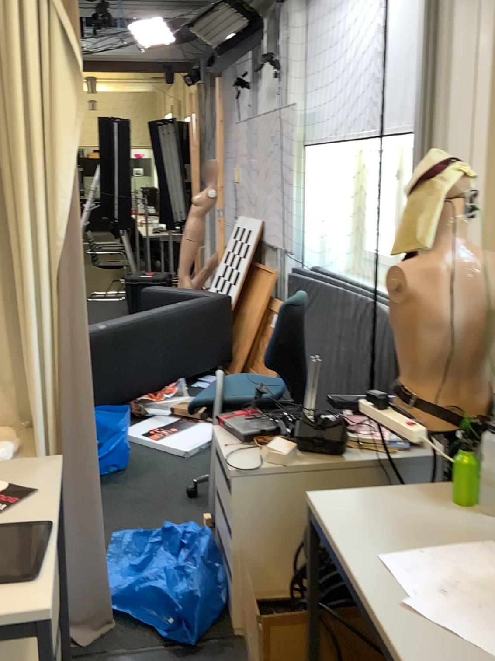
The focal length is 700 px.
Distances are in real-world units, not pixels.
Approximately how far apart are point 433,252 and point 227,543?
1.20 meters

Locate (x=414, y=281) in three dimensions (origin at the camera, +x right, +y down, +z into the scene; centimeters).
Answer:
(48, -14, 203)

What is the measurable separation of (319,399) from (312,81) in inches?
79.6

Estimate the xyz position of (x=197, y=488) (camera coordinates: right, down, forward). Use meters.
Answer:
(-0.25, 0.79, 3.55)

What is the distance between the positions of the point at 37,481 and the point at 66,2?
148 cm

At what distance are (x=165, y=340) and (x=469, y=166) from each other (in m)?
2.71

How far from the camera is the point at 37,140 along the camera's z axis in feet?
7.03

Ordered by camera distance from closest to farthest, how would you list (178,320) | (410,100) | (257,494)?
(257,494) → (410,100) → (178,320)

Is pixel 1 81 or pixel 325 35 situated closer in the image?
pixel 1 81

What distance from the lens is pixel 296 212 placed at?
471cm

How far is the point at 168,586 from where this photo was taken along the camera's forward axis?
2.54m

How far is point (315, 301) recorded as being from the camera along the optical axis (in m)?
4.25

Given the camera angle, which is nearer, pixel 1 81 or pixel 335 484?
pixel 1 81

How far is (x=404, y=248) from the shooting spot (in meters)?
2.10

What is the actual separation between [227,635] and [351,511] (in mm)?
939

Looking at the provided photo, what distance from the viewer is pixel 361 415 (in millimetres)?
2483

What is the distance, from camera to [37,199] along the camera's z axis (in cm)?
219

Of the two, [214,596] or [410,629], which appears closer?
[410,629]

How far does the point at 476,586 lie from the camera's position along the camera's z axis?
1527mm

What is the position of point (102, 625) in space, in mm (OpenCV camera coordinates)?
(-513, 1044, 2518)

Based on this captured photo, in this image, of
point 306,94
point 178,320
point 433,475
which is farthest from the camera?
point 178,320

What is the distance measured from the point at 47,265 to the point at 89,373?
7.21ft

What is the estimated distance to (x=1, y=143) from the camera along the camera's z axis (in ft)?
7.36
